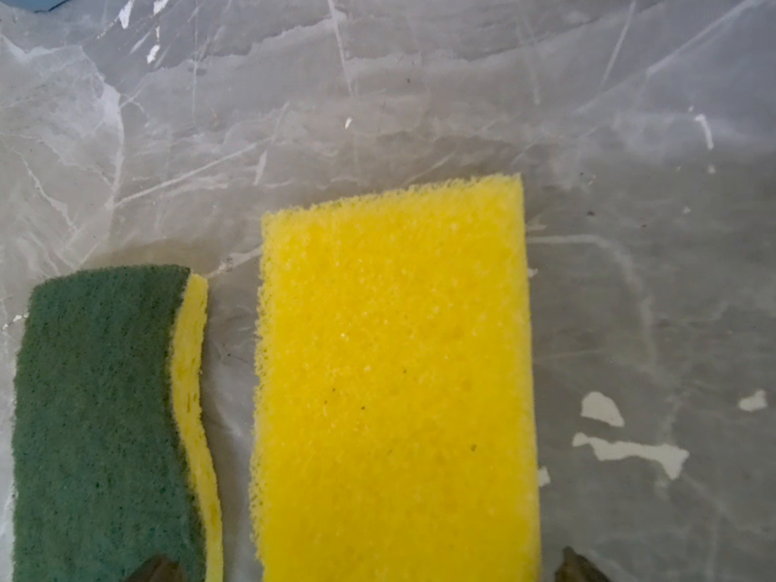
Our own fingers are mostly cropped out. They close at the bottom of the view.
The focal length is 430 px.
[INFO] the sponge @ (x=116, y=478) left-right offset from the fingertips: Left 7 centimeters.
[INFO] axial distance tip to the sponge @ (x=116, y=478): 3 centimeters.
